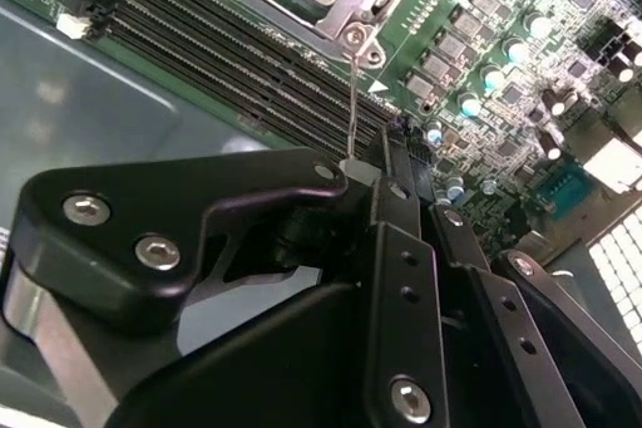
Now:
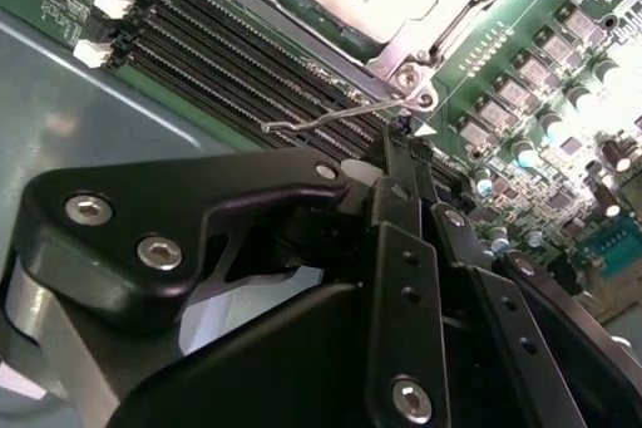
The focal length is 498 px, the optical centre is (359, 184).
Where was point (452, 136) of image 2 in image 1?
[401, 91]
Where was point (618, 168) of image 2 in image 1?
[554, 113]
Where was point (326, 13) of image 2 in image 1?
out of view
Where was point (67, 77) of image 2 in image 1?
[54, 51]
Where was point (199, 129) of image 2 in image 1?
[174, 94]
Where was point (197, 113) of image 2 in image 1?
[172, 80]
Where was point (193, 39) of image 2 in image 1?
[163, 11]
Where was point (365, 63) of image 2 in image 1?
[314, 24]
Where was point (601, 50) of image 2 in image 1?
[528, 3]
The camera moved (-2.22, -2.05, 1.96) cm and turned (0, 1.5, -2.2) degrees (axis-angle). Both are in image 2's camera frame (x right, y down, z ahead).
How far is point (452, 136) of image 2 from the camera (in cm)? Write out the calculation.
Match in image 1: (401, 91)
Lens distortion: small
Without the rotation = (401, 91) rotated by (0, -1.5, 2.2) degrees = (391, 93)
Disparity in x = 391 - 452 = -61 px
Pixels from centre = 391 - 359 = 32 px
Depth = (focal length · move right - pixels from centre · move ahead) / disparity = (498 · (-2.22) - 32 · 1.96) / (-61) = (-1105.56 - 62.72) / (-61) = -1168.28 / (-61) = 19.2 cm
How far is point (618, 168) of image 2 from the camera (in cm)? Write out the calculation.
Match in image 1: (554, 113)
Lens distortion: small
Without the rotation = (554, 113) rotated by (0, -1.5, 2.2) degrees = (542, 121)
Disparity in x = 542 - 618 = -76 px
Pixels from centre = 542 - 359 = 183 px
Depth = (focal length · move right - pixels from centre · move ahead) / disparity = (498 · (-2.22) - 183 · 1.96) / (-76) = (-1105.56 - 358.68) / (-76) = -1464.24 / (-76) = 19.3 cm
